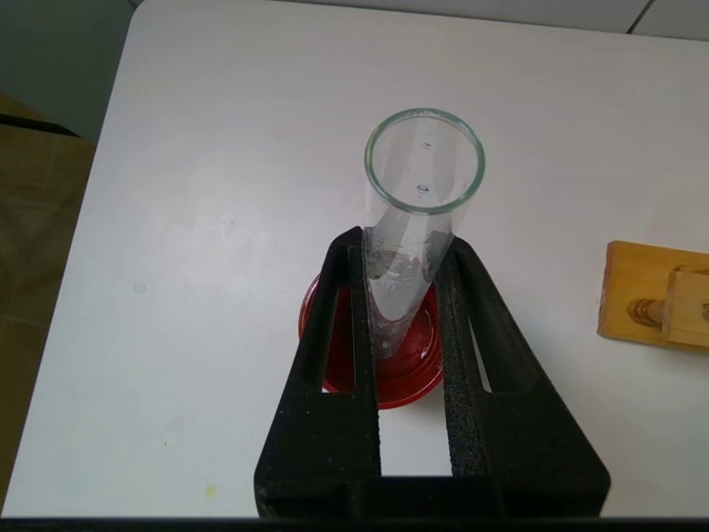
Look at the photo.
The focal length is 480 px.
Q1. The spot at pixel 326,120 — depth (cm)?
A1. 36.6

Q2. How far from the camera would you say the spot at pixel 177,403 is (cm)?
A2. 34.5

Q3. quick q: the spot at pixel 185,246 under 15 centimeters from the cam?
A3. no

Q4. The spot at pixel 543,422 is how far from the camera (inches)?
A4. 3.0

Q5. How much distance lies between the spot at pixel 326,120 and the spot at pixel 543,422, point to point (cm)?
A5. 32.5

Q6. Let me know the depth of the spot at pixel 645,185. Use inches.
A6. 13.0

